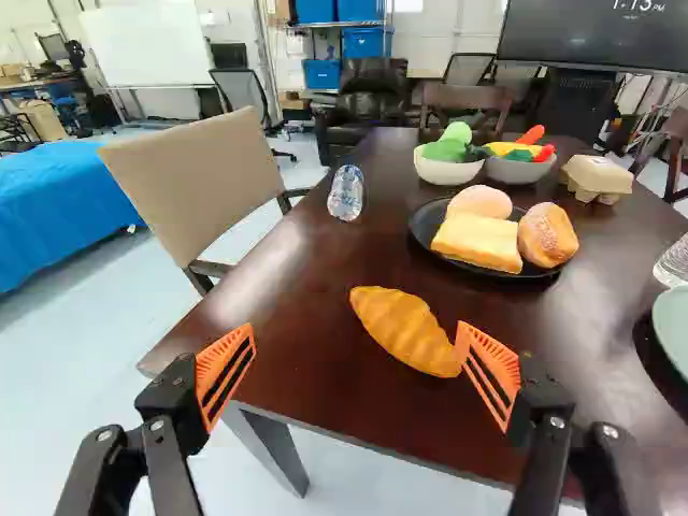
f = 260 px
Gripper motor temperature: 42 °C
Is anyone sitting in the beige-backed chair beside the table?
No, that chair is empty.
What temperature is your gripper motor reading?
42 °C
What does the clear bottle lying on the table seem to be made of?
It seems to be made of clear plastic.
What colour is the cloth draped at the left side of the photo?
Bright blue
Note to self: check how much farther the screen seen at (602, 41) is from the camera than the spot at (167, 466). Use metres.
2.02 m
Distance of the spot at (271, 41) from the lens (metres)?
3.02 m
